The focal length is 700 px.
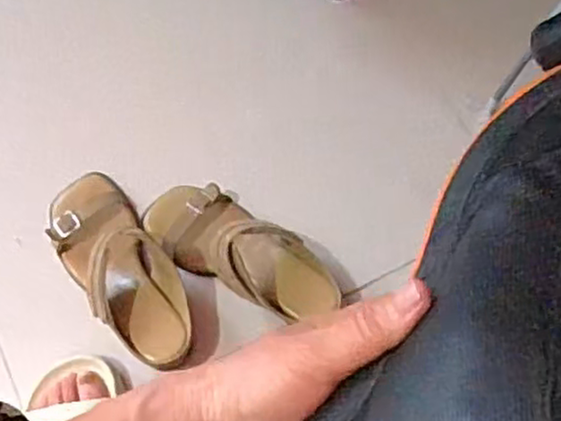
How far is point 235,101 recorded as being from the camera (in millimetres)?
1047

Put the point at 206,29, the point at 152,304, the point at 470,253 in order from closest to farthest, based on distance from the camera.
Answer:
1. the point at 470,253
2. the point at 152,304
3. the point at 206,29

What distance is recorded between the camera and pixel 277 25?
1022 millimetres

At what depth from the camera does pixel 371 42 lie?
101.6 cm

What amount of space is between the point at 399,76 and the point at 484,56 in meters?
0.120

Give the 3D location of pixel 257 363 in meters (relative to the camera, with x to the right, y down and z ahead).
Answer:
(-0.010, 0.064, 0.297)

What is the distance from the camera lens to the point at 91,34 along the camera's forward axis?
0.986 metres

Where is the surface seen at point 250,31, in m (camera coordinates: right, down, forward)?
(-0.043, -0.261, 1.027)

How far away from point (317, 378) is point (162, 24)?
31.86 inches

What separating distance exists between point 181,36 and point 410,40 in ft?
1.077

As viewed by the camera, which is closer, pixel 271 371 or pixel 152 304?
pixel 271 371

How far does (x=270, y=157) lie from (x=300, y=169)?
48 millimetres

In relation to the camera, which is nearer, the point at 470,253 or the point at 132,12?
the point at 470,253

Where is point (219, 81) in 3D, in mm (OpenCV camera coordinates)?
(-90, -191, 1038)

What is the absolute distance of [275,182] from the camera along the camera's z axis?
106.7 cm

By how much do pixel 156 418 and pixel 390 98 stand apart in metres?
0.808

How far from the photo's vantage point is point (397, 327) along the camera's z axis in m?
0.288

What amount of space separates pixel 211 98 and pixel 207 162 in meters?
0.096

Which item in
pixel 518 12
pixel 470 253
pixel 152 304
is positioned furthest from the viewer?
pixel 518 12

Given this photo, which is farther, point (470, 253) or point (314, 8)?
point (314, 8)

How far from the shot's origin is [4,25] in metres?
0.937

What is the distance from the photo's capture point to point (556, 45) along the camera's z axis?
2.143 ft

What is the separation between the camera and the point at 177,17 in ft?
3.300
